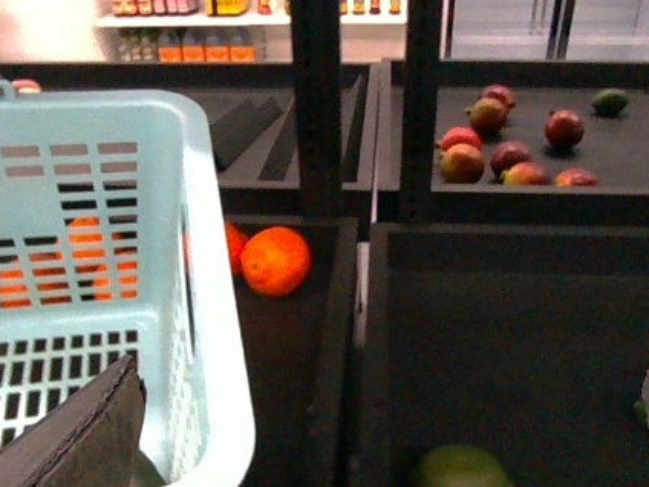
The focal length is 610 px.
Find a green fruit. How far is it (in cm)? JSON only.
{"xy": [463, 483], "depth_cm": 51.5}
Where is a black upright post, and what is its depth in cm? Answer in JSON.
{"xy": [316, 46], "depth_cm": 63.8}
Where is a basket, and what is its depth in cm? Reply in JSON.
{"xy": [201, 322], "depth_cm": 26.9}
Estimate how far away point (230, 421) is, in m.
0.23
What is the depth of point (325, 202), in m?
0.77
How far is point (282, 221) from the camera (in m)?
0.67
